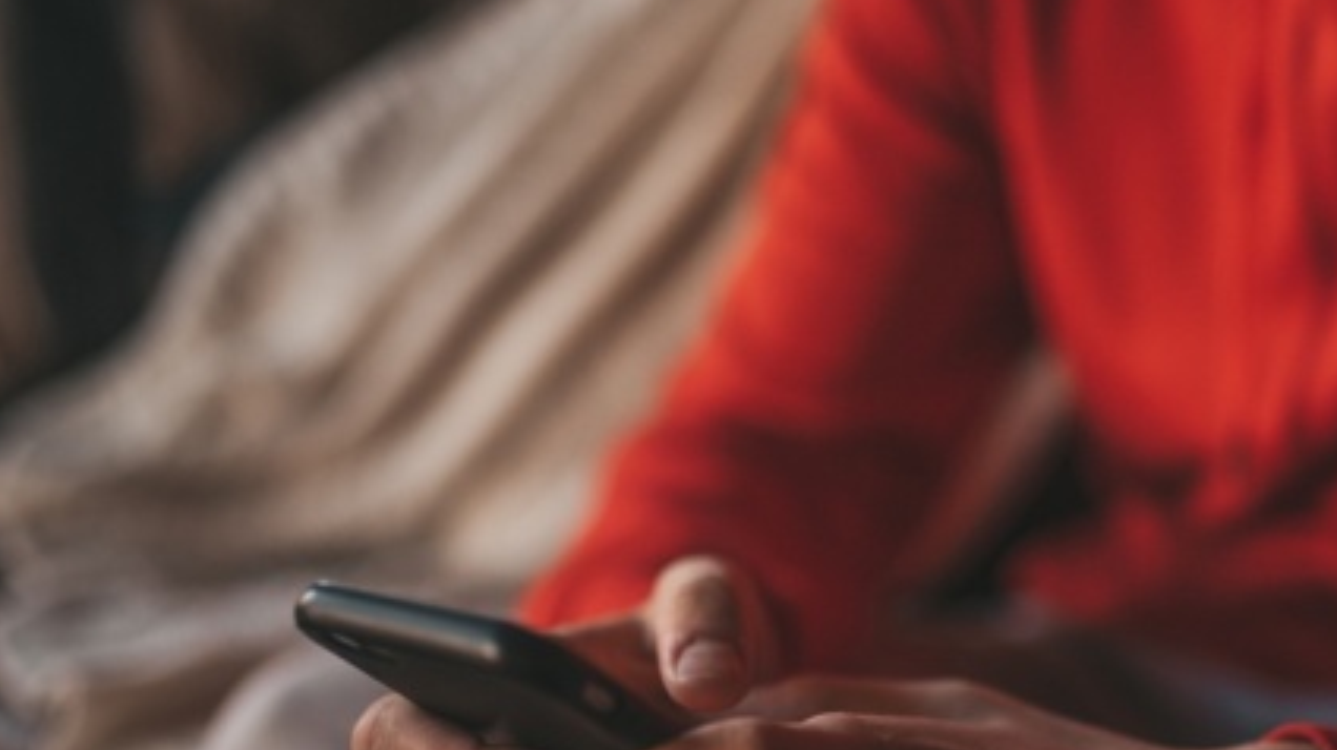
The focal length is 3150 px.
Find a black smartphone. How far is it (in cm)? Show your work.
Location: (484, 675)
Edges: (294, 606), (660, 742)
Span in the image = sqrt((660 - 294)^2 + (742 - 606)^2) = 390 px
Actual span: about 8.0 cm
Distance from the camera = focal length * actual span / span in the image = 3150 * 8.0 / 390 = 64.6 cm
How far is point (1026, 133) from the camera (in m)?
0.923
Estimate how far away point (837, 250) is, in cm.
95.3
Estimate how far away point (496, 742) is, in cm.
68.4
